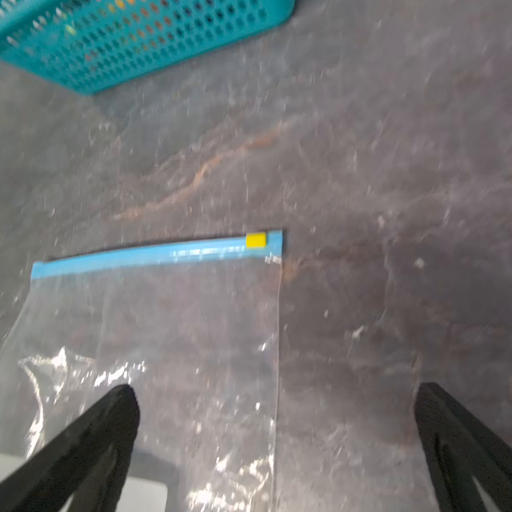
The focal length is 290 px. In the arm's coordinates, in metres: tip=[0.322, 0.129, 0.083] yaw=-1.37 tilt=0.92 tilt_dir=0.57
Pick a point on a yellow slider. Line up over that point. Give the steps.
Yellow slider: at (255, 239)
Going straight down, the gripper lands at: (332, 387)
Offset right in the image ≈ -0.045 m
Offset up in the image ≈ 0.085 m
Image right, in the arm's axes = (cos(yaw), sin(yaw)) = (cos(-1.37), sin(-1.37)) = (0.199, -0.980)
Image up, in the arm's axes = (-sin(yaw), cos(yaw)) = (0.980, 0.199)
Move = offset right × image right + offset up × image up = -0.045 × (0.199, -0.980) + 0.085 × (0.980, 0.199) = (0.074, 0.061) m
Target = tip + move = (0.322, 0.129) + (0.074, 0.061) = (0.396, 0.190) m
Distance to move = √(0.074² + 0.061²) = 0.096 m
Lined up to begin with (within 0.02 m)? 0.096 ≥ 0.02, so no
